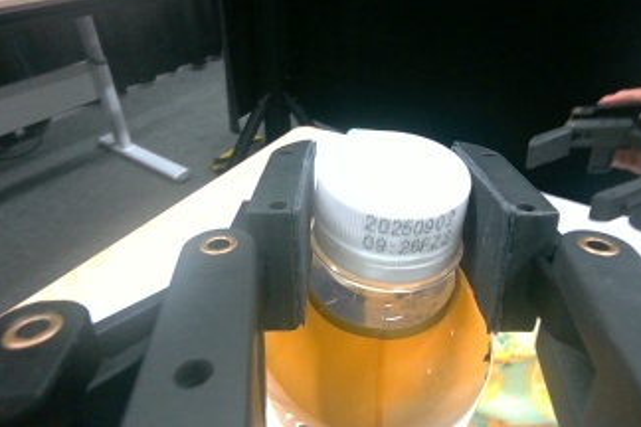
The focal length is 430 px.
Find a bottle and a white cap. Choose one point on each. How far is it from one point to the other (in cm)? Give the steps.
Bottle: at (380, 364), depth ≈ 9.4 cm
White cap: at (392, 178), depth ≈ 9.1 cm
Difference across the image ≈ 4.1 cm
Depth difference = 9.4 - 9.1 = 0.3 cm
Total distance = sqrt(difference across the image^2 + depth difference^2) = sqrt(4.1^2 + 0.3^2) = 4.1 cm
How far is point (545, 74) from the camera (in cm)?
107.8
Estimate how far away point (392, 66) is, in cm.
131.6
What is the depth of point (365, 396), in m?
0.094
